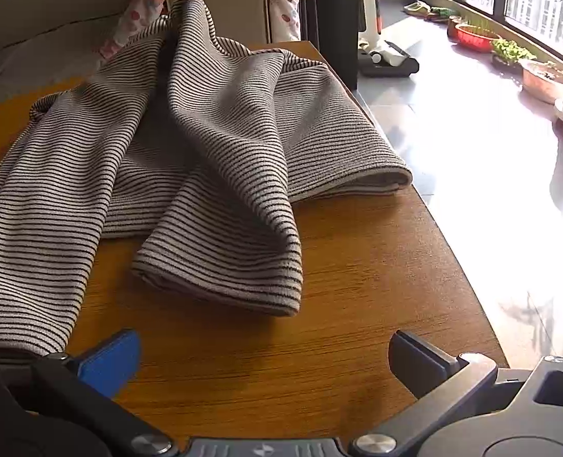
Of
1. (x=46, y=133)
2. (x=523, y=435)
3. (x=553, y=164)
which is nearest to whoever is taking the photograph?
(x=523, y=435)

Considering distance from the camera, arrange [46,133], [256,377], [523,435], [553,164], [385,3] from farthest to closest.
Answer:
[385,3] > [553,164] > [46,133] > [256,377] > [523,435]

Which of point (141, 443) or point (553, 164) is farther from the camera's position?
point (553, 164)

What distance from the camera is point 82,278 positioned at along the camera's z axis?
0.212 meters

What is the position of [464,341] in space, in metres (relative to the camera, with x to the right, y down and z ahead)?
(0.097, 0.058, 0.178)

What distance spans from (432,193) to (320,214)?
0.984m

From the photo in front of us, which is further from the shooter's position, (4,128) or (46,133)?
(4,128)

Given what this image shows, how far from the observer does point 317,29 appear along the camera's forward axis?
121.0 centimetres

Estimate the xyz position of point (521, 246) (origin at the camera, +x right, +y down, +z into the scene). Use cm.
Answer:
(69.5, 4.5, 94.2)

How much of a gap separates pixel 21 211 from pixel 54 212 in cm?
3.4

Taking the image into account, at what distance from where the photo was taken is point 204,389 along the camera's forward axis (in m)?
0.168

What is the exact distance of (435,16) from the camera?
274.8 centimetres

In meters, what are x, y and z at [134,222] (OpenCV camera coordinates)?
(-0.100, -0.004, 0.248)

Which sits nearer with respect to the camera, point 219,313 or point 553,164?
point 219,313

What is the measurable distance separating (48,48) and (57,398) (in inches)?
50.90

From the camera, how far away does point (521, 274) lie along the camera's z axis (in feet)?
2.859

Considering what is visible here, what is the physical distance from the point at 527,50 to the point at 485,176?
1572mm

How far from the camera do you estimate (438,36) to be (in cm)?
240.3

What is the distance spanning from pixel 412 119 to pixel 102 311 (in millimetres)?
1477

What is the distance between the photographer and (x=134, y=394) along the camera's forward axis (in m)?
0.165

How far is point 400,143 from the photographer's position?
1.311m

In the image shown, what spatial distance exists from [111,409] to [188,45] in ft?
1.152

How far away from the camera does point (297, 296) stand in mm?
174
